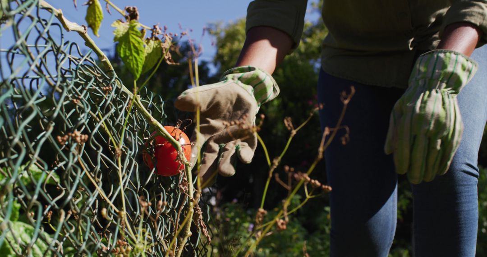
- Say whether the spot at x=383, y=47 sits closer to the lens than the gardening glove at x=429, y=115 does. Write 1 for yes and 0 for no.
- 0
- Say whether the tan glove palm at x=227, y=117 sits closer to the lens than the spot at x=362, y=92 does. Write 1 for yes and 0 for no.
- 1
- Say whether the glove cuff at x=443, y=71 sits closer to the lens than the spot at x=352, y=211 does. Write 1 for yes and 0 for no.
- 1
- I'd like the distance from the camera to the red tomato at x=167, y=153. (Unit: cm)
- ~107.3 cm
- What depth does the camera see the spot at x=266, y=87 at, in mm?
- ~1217 mm
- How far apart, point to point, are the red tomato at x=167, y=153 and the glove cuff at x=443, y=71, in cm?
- ~45.6 cm
